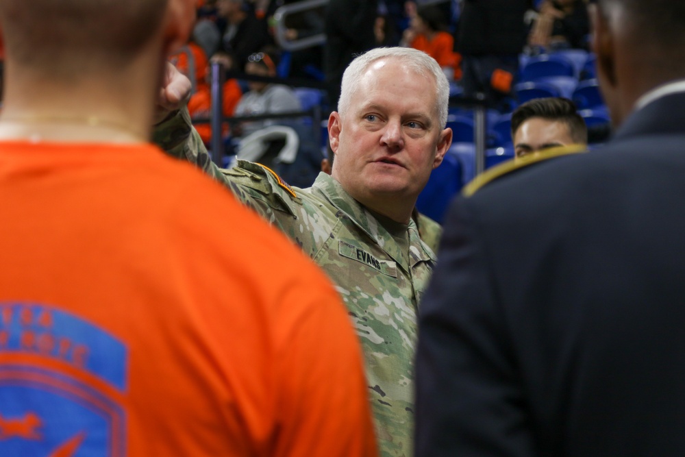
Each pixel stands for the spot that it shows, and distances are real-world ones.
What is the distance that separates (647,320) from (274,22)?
9969 millimetres

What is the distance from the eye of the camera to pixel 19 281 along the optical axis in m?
0.76

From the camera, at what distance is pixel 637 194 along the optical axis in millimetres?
872

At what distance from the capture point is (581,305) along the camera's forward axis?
859 millimetres

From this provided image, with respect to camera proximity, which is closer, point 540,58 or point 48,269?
point 48,269

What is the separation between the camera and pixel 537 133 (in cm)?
331

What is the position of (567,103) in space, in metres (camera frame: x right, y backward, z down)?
(0.90, -3.37, -0.50)

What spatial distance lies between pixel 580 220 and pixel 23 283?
548 millimetres

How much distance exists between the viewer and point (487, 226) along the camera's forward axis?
2.92ft

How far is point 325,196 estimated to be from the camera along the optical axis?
2.12 m

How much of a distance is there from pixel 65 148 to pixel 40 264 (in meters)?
0.11

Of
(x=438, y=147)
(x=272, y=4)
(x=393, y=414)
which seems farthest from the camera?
(x=272, y=4)

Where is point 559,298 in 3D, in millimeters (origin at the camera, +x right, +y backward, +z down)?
(224, -870, 72)

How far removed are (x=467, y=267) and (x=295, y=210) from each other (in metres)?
1.04

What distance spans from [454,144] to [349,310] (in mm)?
4342

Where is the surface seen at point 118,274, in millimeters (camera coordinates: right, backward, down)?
(-199, -751, 41)

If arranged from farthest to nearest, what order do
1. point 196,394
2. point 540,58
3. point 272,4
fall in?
point 272,4 > point 540,58 > point 196,394

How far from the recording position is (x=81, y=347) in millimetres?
745

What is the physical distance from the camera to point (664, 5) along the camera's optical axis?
90cm

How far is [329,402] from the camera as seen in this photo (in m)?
0.78

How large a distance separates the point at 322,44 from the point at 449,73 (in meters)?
1.89

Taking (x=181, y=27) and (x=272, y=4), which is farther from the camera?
(x=272, y=4)

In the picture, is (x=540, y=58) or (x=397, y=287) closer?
(x=397, y=287)
